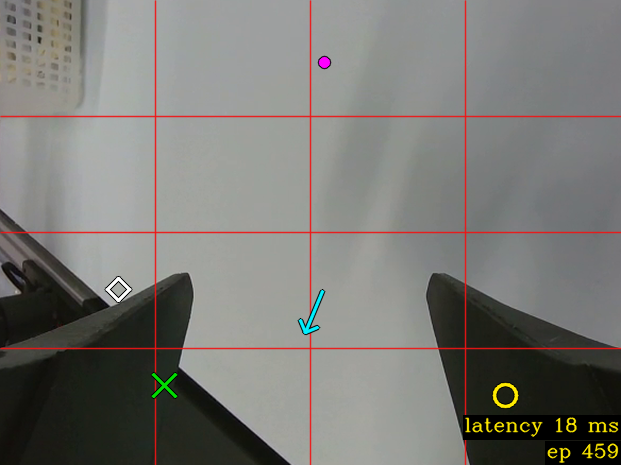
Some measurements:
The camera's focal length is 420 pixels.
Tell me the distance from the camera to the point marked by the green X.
0.118 m
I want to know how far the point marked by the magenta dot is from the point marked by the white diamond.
0.324 m
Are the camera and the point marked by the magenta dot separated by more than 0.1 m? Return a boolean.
True
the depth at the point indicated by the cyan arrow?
0.282 m
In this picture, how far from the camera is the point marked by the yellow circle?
0.093 m
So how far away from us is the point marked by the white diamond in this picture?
0.436 m
